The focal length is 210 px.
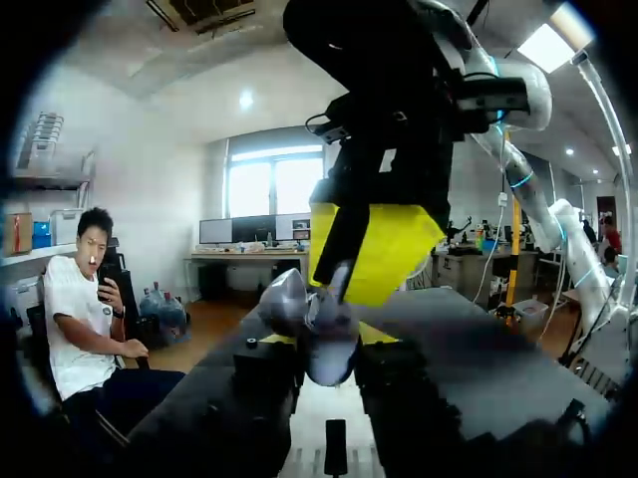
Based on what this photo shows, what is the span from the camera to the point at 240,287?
2979mm

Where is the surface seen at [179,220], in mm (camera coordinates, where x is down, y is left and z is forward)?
(-312, 2009, 2317)

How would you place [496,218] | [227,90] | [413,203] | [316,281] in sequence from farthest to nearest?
[496,218] → [227,90] → [316,281] → [413,203]

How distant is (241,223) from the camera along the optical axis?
262.0 cm

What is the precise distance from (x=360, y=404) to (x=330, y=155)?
10.022ft

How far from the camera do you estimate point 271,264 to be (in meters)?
2.912

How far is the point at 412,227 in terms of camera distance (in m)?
0.063

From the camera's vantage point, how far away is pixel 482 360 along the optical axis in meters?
0.255

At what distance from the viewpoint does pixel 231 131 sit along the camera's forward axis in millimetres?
2653

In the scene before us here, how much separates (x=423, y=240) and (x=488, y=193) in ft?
11.874

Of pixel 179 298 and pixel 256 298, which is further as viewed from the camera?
pixel 256 298

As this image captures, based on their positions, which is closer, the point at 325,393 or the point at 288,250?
the point at 325,393

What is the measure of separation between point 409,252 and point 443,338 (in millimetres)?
423

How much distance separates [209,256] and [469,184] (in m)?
3.748

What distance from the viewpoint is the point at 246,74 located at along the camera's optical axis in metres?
1.527

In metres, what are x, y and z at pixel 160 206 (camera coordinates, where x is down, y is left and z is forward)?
(-0.456, 2.062, 1.952)

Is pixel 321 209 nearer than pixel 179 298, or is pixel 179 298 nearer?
pixel 321 209

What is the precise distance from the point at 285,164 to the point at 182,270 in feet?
7.041

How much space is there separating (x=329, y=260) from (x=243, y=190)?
11.017 ft

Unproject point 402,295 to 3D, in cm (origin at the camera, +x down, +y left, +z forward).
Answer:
(18.0, -25.7, 68.5)

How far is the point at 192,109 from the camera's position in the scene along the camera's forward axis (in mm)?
1830

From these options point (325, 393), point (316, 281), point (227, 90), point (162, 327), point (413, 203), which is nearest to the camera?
point (413, 203)

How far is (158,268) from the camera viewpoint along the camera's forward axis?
74.13 inches
